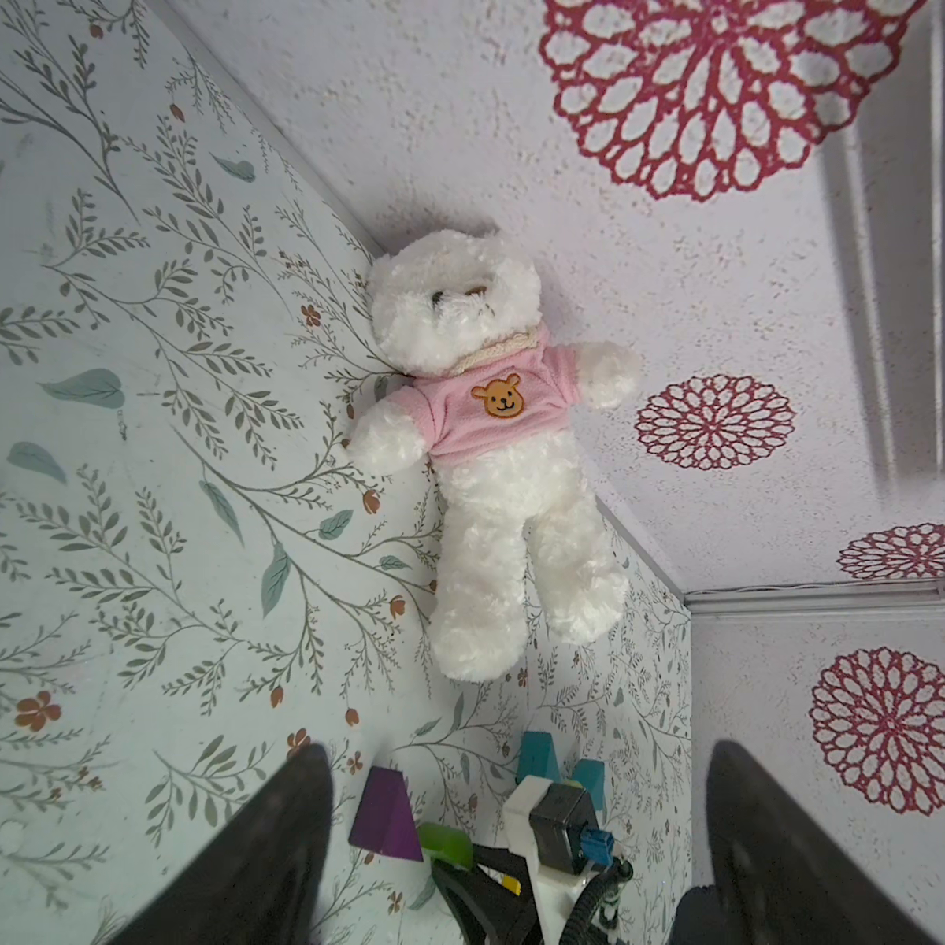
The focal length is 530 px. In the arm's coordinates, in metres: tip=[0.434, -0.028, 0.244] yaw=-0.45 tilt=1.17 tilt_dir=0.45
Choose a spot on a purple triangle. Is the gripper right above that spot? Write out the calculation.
Purple triangle: at (383, 831)
Spot straight below the gripper: (61, 709)
Error right in the picture ~ -0.029 m, after correcting for the viewing angle (in raw pixels, the point is right of the landing spot)
Error up in the picture ~ -0.004 m
Picture right, in the arm's axes = (cos(yaw), sin(yaw)) = (cos(-0.45), sin(-0.45)) = (0.900, -0.435)
Picture up, in the arm's axes = (-sin(yaw), cos(yaw)) = (0.435, 0.900)
Move = error right * picture right + error up * picture up = -0.029 * (0.900, -0.435) + (-0.004) * (0.435, 0.900) = (-0.028, 0.009) m
Goal = tip + move = (0.434, -0.028) + (-0.028, 0.009) = (0.406, -0.019) m
Distance to move = sqrt((-0.028)**2 + 0.009**2) = 0.029 m
Lined up (within 0.02 m)? 0.029 >= 0.02, so no
